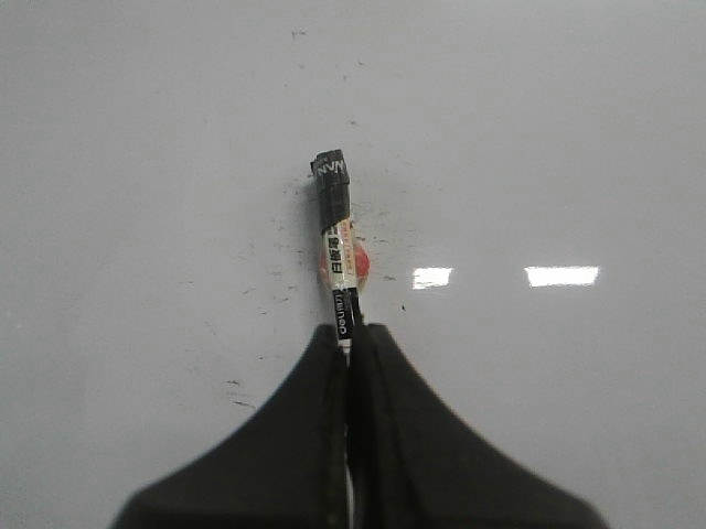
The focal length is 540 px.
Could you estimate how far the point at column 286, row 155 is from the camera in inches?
13.3 in

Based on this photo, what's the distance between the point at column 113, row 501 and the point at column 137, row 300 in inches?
4.7 in

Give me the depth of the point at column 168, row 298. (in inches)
13.0 in

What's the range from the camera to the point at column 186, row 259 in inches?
13.1 in

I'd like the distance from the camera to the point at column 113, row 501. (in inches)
12.7 in

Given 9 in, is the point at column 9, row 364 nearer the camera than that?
no

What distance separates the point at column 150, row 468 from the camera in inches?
12.7 in

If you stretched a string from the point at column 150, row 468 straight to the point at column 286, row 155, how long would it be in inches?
8.0 in

